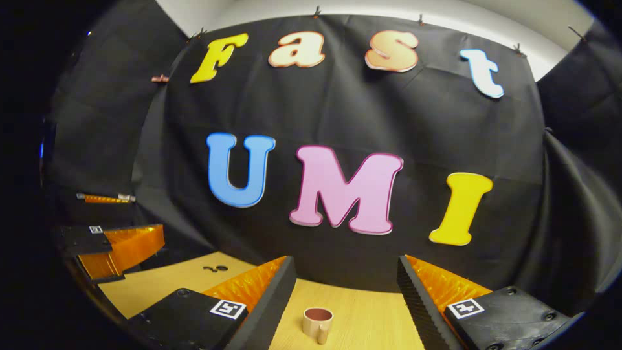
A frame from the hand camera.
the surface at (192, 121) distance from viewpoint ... 78.1 centimetres.
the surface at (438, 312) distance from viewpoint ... 5.8 centimetres.
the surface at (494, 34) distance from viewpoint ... 45.6 centimetres.
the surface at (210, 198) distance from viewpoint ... 78.3 centimetres.
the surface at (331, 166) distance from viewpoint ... 65.9 centimetres.
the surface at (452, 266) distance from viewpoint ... 56.3 centimetres.
